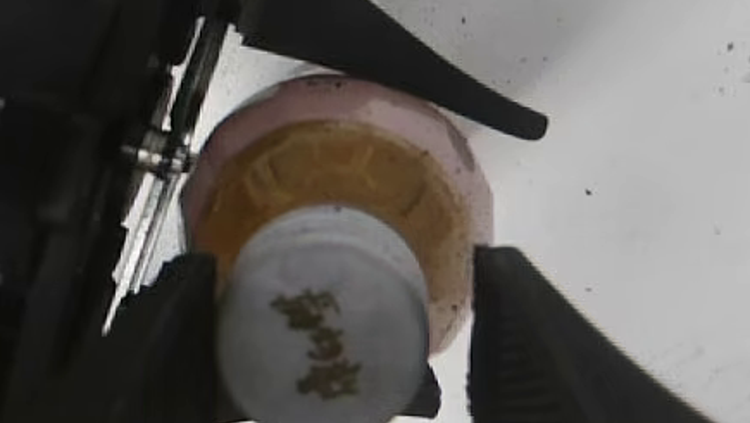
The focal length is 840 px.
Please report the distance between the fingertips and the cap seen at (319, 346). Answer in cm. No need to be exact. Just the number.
1
